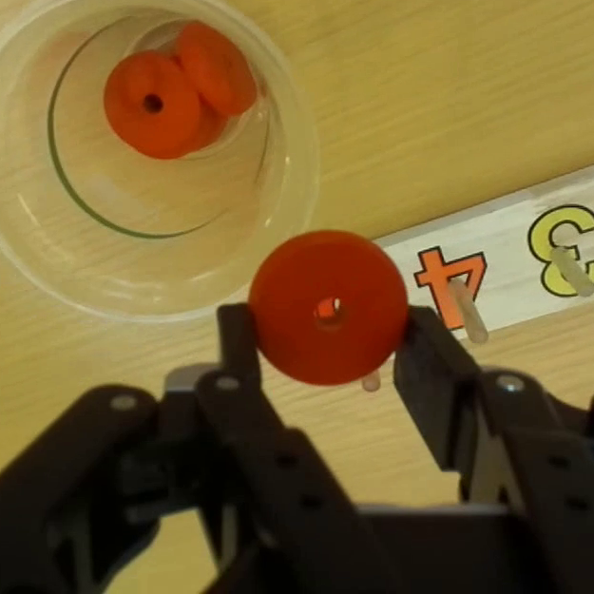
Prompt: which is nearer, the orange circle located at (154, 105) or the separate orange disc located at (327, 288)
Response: The separate orange disc

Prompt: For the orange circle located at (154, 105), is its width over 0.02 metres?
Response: Yes

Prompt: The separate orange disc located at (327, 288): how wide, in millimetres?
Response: 35 millimetres

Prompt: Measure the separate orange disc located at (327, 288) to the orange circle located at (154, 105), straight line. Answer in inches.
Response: 4.9 inches

